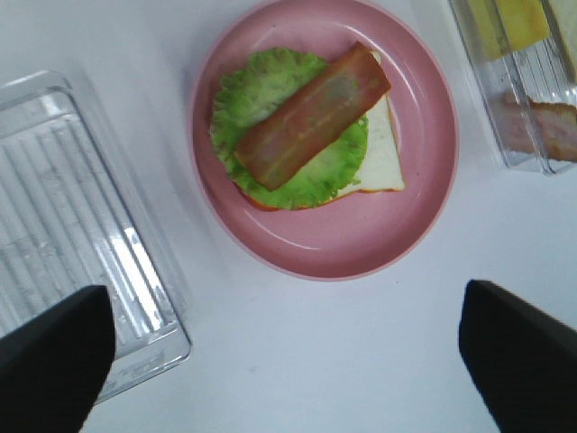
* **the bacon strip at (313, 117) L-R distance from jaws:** right: 22 mm
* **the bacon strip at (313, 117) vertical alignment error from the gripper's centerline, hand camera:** up: 12 mm
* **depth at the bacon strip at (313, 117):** 319 mm
